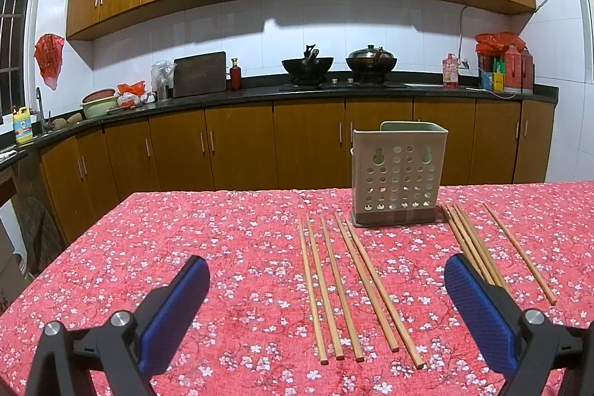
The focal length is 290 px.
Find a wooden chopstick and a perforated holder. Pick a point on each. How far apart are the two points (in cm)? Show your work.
Wooden chopstick: pixel (330, 252), depth ≈ 34.8 cm
Perforated holder: pixel (397, 160), depth ≈ 37.9 cm
Offset across the image ≈ 14.9 cm
Depth offset = 37.9 - 34.8 = 3.1 cm
Distance = √(offset across the image² + depth offset²) = √(14.9² + 3.1²) = 15.2 cm
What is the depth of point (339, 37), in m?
1.84
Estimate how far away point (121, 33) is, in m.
1.65
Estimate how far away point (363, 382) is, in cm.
18.0
